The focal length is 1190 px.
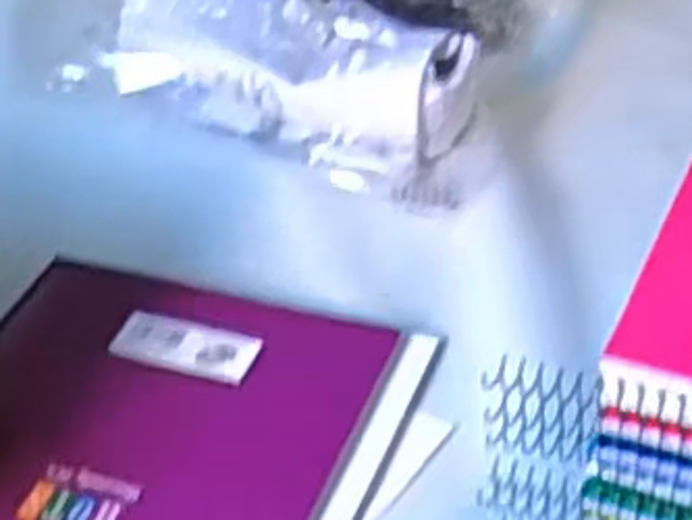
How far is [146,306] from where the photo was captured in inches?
24.26

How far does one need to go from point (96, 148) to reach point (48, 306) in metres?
0.15

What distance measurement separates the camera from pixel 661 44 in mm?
744

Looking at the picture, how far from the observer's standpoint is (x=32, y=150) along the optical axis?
2.404ft

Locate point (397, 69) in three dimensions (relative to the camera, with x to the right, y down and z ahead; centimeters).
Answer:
(2.9, -10.6, 66.9)

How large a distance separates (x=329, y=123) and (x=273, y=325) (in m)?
0.15

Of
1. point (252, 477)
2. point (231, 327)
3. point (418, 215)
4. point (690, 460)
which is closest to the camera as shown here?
point (690, 460)

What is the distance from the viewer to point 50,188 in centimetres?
70.0

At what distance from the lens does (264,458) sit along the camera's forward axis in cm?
53.3

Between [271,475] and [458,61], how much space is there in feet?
0.90

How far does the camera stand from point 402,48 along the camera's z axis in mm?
672

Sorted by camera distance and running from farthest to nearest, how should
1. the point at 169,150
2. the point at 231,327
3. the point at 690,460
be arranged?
the point at 169,150 > the point at 231,327 > the point at 690,460

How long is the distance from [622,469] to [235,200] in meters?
0.36

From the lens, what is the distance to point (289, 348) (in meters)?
0.58

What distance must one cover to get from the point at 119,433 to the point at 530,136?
302 mm

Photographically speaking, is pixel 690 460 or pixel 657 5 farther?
pixel 657 5

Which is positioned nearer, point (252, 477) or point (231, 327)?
point (252, 477)

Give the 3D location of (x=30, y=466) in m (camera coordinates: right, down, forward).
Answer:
(-0.141, 0.092, 0.533)

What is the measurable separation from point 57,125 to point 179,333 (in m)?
0.23

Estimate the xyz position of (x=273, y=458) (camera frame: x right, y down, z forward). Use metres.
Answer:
(-0.033, 0.089, 0.532)

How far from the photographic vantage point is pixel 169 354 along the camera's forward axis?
0.58 metres

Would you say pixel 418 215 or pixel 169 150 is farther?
pixel 169 150

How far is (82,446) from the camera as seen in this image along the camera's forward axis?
0.54 metres
